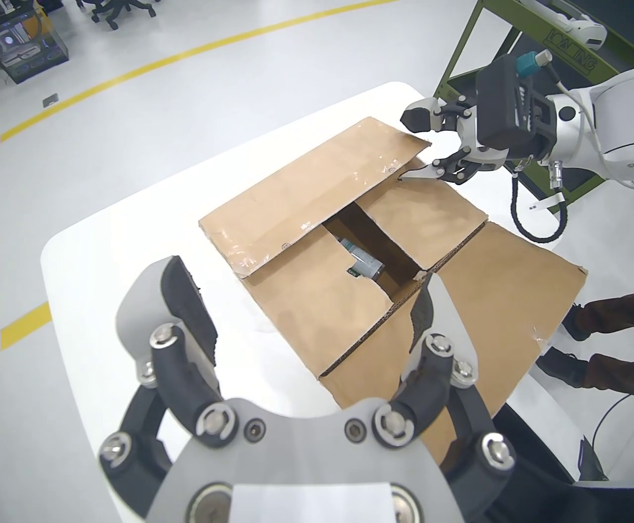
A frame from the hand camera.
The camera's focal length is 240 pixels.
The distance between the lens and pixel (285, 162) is 525 millimetres.
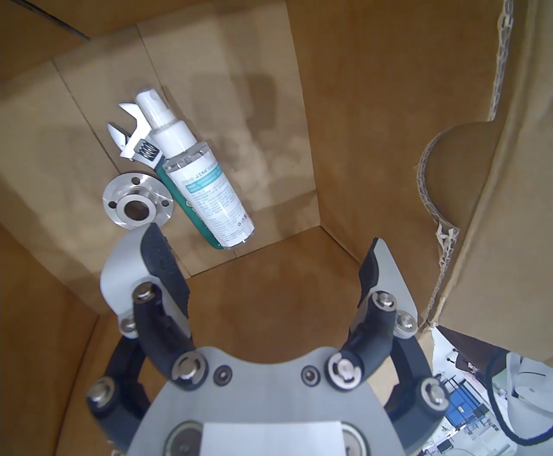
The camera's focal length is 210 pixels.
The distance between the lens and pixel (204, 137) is 182 millimetres.
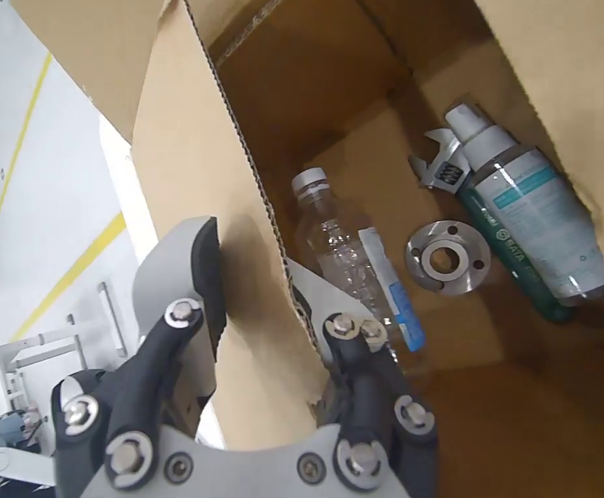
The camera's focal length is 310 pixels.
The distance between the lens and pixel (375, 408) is 70 millimetres.
